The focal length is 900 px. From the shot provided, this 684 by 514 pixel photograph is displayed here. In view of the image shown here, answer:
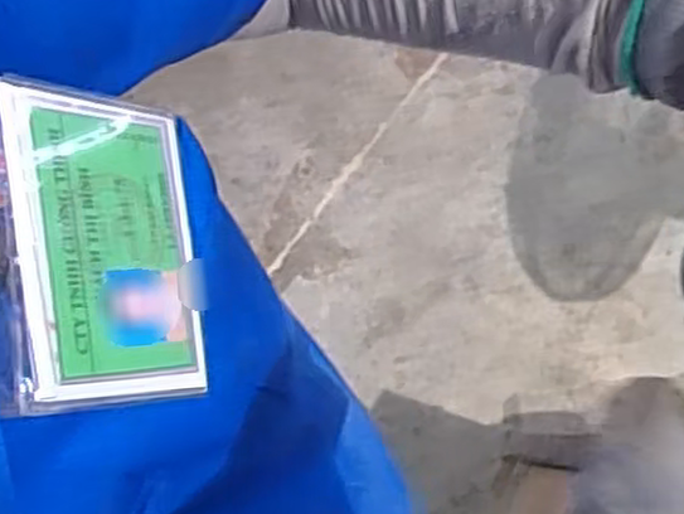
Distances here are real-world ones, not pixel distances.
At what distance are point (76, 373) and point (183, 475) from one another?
0.178ft

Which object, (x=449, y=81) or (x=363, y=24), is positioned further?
(x=449, y=81)

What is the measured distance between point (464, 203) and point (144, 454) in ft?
4.206

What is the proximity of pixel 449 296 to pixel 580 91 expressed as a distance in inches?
17.36

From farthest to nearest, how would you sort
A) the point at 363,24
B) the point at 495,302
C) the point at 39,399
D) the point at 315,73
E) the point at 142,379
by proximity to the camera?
the point at 315,73 > the point at 495,302 > the point at 363,24 > the point at 142,379 > the point at 39,399

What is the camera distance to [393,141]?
5.147ft

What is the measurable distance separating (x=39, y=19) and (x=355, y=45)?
1.392 meters

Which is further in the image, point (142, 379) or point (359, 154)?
point (359, 154)

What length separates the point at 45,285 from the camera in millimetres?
266

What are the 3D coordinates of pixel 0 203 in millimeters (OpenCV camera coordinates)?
(-97, -15, 262)

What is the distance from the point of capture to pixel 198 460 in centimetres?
30.2

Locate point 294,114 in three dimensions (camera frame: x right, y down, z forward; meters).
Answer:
(-0.085, -0.254, 1.605)

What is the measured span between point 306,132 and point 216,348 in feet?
4.258

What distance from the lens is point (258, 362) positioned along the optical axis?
326 mm

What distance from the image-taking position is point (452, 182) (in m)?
1.538

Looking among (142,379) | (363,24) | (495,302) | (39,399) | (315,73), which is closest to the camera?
(39,399)

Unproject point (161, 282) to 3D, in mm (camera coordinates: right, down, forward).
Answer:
(-58, 8, 299)

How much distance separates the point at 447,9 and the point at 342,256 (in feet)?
3.883

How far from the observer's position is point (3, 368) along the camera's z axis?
249mm

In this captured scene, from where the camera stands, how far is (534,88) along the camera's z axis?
1.577 meters

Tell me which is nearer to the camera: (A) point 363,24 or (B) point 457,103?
(A) point 363,24

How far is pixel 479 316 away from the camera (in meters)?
1.458

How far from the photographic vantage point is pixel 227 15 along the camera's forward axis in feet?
1.155
